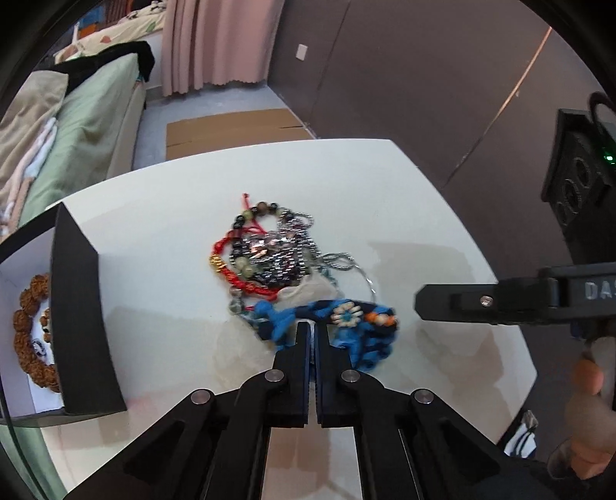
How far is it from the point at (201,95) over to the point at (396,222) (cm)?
Around 154.7 cm
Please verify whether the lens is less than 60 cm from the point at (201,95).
No
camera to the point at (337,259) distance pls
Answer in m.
Around 0.171 m
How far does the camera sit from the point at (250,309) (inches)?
Around 5.3 in
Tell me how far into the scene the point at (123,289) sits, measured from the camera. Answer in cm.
Around 12.2 cm
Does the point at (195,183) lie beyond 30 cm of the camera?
No
